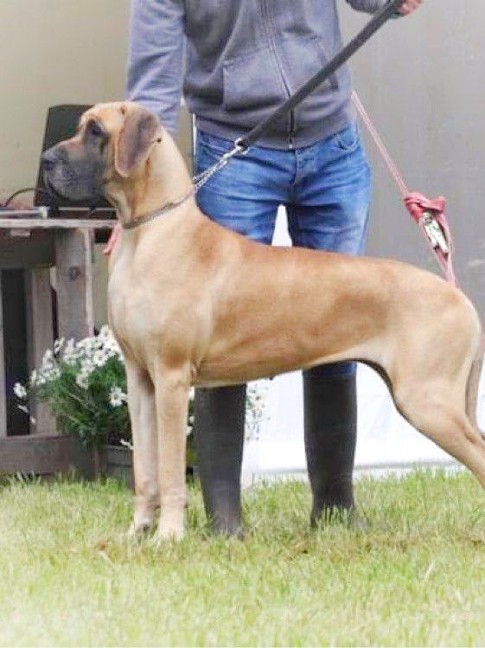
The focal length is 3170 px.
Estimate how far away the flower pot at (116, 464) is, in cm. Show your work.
Opposite edges: (129, 449), (129, 489)
Physical size ≈ 17.1 cm
Size in the image = 489 - 449 = 40 px
Distance = focal length * physical size / size in the image = 3170 * 17.1 / 40 = 1355.2 cm
